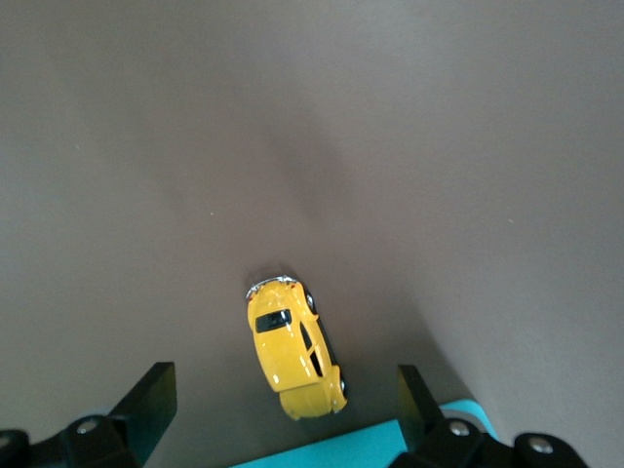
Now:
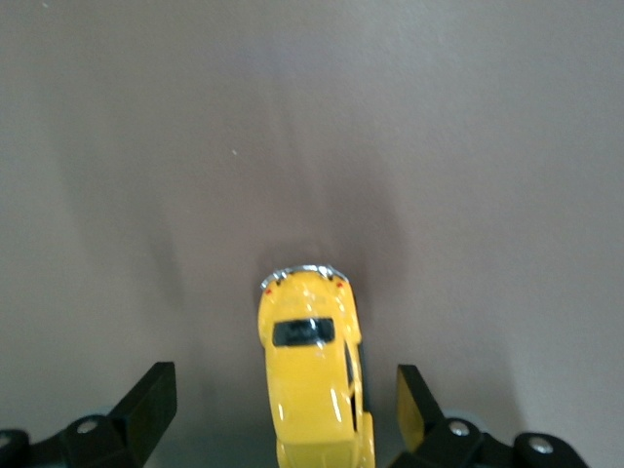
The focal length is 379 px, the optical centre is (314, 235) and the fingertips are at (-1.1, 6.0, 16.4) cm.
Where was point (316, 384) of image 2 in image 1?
[288, 351]
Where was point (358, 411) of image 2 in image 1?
[321, 364]
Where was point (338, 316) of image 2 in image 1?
[295, 306]
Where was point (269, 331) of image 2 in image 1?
[253, 324]
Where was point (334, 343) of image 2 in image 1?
[293, 324]
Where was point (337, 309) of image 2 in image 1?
[294, 302]
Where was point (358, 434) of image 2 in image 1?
[324, 378]
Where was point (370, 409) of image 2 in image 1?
[337, 363]
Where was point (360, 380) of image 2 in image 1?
[321, 344]
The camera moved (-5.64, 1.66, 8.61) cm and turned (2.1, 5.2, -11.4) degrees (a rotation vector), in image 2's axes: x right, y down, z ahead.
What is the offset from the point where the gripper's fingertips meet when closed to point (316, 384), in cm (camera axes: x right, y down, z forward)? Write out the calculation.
In image 1: (288, 351)
Lens distortion: small
With the camera's turn undone = (288, 351) rotated by (-2.1, -5.2, 11.4) degrees = (228, 357)
Shift in x = 228 - 316 = -88 px
Pixels from centre = 228 - 314 = -86 px
Depth = (focal length * move right - pixels from centre * move ahead) / shift = (379 * (-5.64) - (-86) * 8.61) / (-88) = (-2137.56 - (-740.46)) / (-88) = -1397.1 / (-88) = 15.9 cm
Right of the camera = (x - centre x) * depth / focal length = (316 - 314) * 15.9 / 379 = 0.1 cm
Down from the camera = (y - centre y) * depth / focal length = (384 - 235) * 15.9 / 379 = 6.3 cm
Offset = (right, down, depth) - fingertips = (0.1, 6.3, 15.9) - (-1.1, 6.0, 16.4) = (1.2, 0.3, -0.5) cm
Between the fingers? yes
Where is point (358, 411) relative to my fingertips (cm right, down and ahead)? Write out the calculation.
In image 1: (321, 364)
Lens distortion: small
With the camera's turn undone = (321, 364) rotated by (-2.1, -5.2, 11.4) degrees = (259, 376)
Shift in x = 259 - 358 = -99 px
Pixels from centre = 259 - 314 = -55 px
Depth = (focal length * move right - pixels from centre * move ahead) / shift = (379 * (-5.64) - (-55) * 8.61) / (-99) = (-2137.56 - (-473.55)) / (-99) = -1664.01 / (-99) = 16.8 cm
Right of the camera = (x - centre x) * depth / focal length = (358 - 314) * 16.8 / 379 = 2.0 cm
Down from the camera = (y - centre y) * depth / focal length = (411 - 235) * 16.8 / 379 = 7.8 cm
Offset = (right, down, depth) - fingertips = (2.0, 7.8, 16.8) - (-1.1, 6.0, 16.4) = (3.1, 1.8, 0.4) cm
Between the fingers? no
